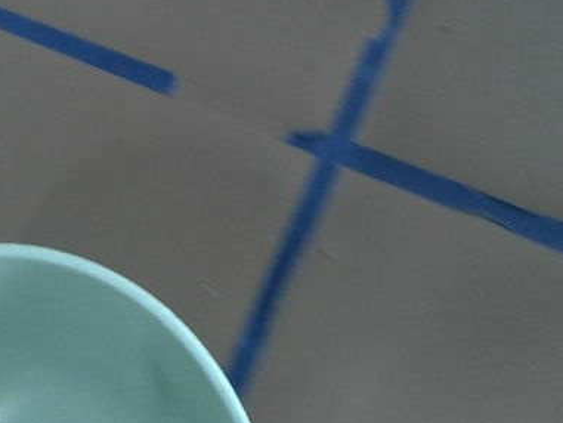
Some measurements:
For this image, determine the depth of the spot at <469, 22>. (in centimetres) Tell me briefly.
It's about 25.7 centimetres away.
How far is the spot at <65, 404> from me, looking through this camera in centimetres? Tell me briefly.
20.2 centimetres or so.
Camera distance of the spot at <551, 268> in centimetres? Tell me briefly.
The depth is 23.8 centimetres.
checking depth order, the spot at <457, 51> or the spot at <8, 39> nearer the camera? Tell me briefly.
Should be the spot at <457, 51>.
